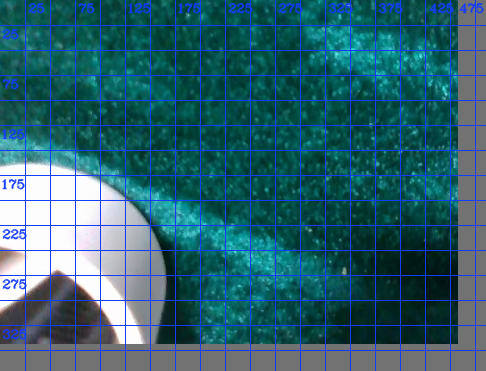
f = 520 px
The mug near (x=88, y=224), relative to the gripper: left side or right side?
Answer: left
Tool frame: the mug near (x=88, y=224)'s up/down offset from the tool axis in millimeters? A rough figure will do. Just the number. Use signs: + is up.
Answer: 25
